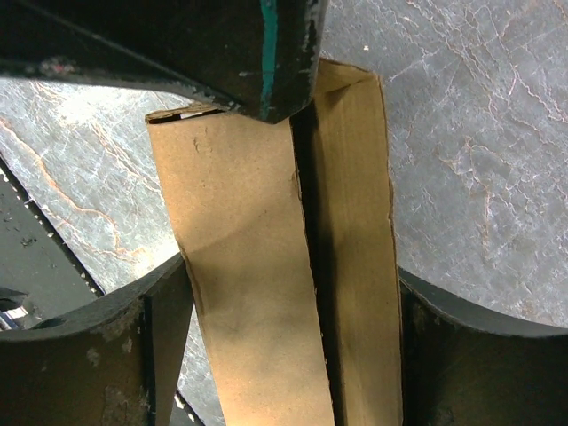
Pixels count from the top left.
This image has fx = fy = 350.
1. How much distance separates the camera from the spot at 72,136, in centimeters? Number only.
20.1
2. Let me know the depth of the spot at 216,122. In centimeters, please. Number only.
10.0
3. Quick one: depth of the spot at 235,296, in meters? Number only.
0.124
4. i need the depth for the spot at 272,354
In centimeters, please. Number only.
13.2
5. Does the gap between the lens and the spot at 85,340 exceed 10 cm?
No.
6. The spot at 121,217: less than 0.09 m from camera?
No.
